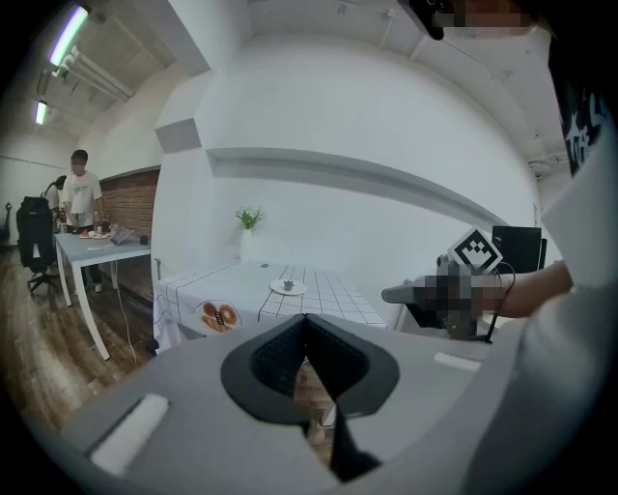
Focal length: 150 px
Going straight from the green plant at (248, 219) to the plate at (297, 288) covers 0.51 m.
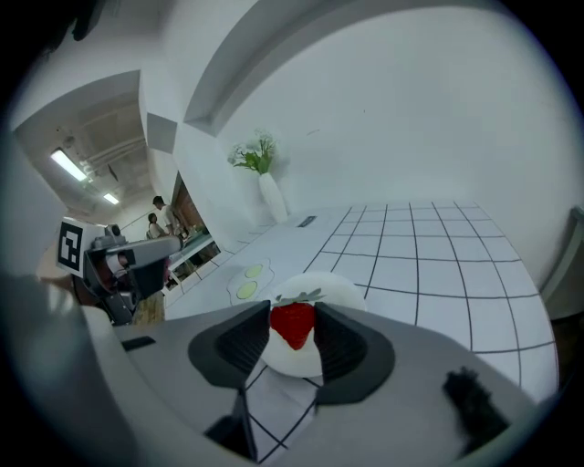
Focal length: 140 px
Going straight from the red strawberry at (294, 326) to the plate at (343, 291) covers 0.11 m.
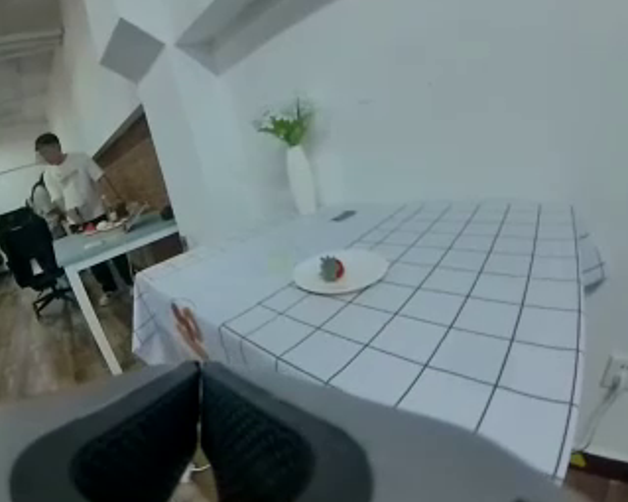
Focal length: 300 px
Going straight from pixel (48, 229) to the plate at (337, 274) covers 2.56 m.
